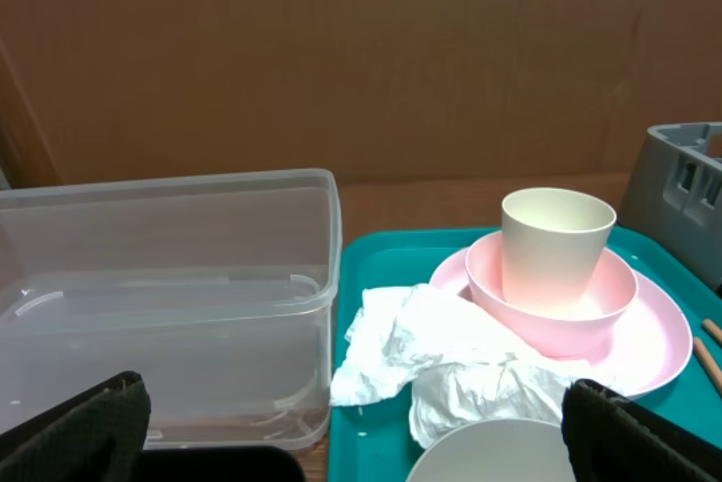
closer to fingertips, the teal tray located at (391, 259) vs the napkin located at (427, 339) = napkin
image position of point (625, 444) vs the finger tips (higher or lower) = lower
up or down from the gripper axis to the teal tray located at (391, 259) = down
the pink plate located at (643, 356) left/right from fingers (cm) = 19.6 right
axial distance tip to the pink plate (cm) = 16.1
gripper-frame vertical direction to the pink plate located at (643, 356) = down
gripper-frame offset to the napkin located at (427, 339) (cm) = 4.4 right, then 10.5 down, then 15.1 forward
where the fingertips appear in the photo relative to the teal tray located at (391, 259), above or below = below
